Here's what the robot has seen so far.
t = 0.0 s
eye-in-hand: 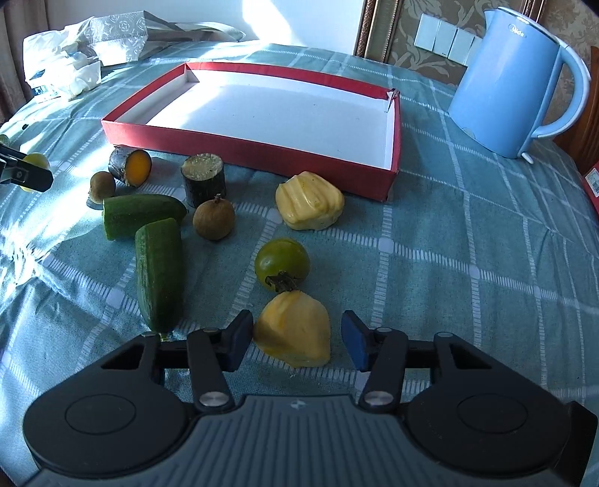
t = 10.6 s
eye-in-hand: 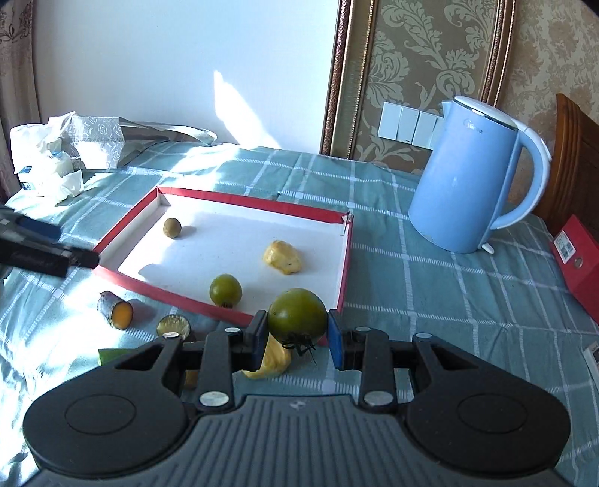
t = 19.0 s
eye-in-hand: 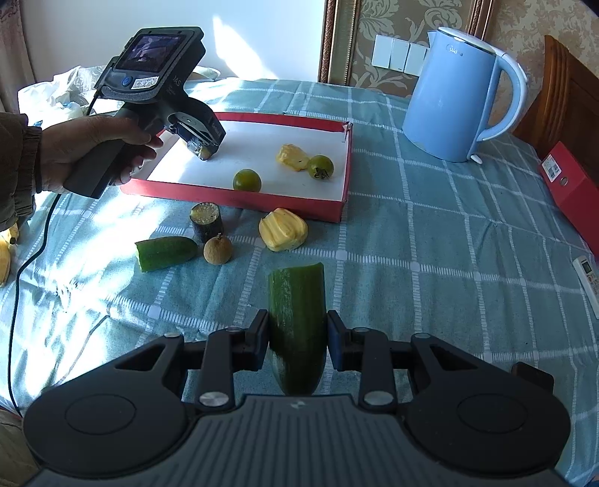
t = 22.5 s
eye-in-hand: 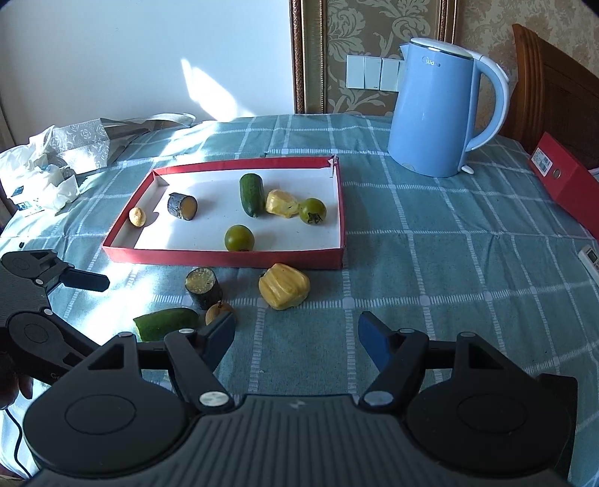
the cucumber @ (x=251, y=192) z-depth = 36.8 cm
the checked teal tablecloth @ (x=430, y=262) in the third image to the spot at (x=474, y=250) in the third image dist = 7.9 cm
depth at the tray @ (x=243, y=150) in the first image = 22.4 cm
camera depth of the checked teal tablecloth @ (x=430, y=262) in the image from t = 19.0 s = 30.7 cm
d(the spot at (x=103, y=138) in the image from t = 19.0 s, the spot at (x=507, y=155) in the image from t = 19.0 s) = 72.9 cm
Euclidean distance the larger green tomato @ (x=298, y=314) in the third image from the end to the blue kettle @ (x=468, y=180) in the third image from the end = 35.3 cm
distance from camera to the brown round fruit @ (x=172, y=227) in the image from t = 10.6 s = 35.7 cm
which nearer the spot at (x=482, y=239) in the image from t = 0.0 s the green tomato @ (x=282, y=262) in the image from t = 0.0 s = The green tomato @ (x=282, y=262) in the image from t = 0.0 s
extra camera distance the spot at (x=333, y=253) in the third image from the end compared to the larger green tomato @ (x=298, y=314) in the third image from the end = 24.3 cm
